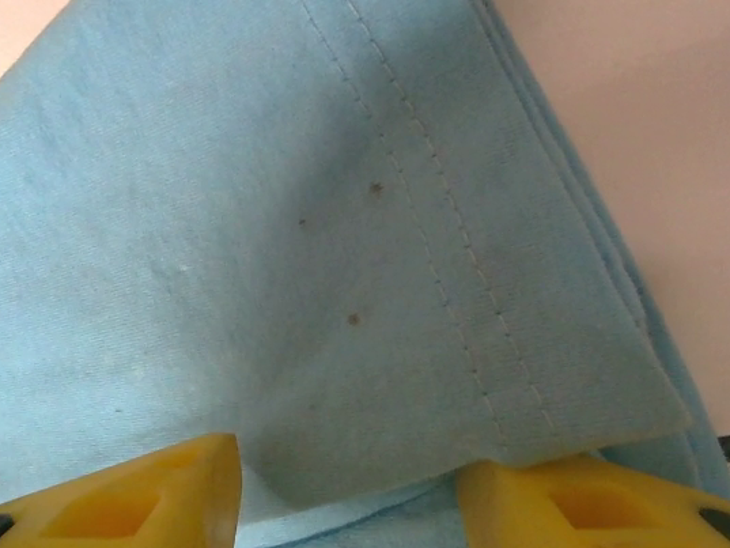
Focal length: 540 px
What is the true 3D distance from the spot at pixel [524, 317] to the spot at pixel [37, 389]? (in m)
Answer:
Just about 0.118 m.
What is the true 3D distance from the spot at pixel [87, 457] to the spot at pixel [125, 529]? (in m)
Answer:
Just about 0.066 m.
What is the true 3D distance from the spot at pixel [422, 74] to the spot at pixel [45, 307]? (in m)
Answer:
Just about 0.102 m.
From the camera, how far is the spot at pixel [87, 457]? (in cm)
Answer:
12.7 cm.
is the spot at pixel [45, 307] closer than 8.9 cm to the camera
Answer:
no
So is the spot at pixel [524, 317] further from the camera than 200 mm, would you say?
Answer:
no
